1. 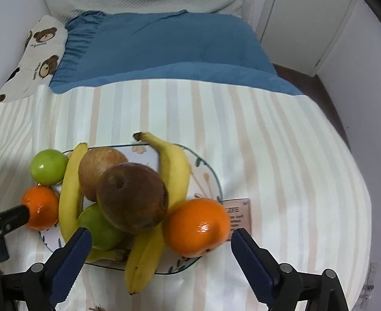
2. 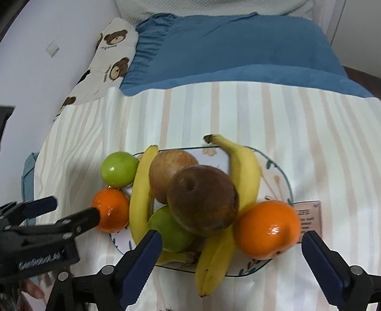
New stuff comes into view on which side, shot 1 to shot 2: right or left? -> Left
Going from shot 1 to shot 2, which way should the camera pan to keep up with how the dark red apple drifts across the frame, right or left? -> Right
